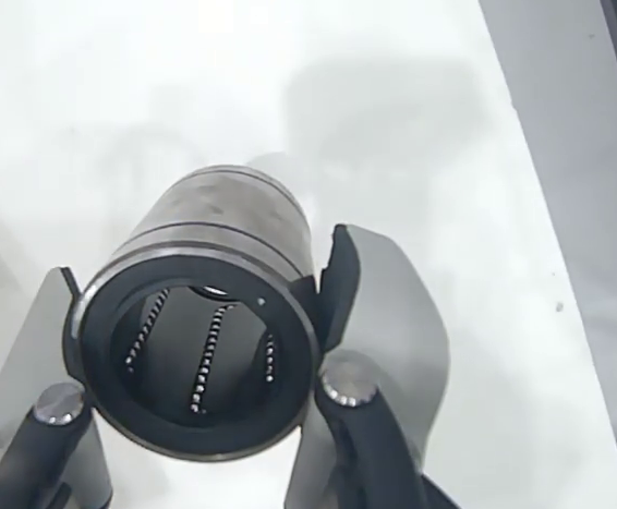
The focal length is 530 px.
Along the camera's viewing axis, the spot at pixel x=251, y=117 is 22.0 cm out.
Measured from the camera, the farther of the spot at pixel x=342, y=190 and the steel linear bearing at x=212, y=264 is the spot at pixel x=342, y=190.
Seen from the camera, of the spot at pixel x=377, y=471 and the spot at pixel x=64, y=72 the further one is the spot at pixel x=64, y=72.
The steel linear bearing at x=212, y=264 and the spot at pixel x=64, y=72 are 17.2 cm apart.
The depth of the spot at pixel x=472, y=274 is 24.0 cm.
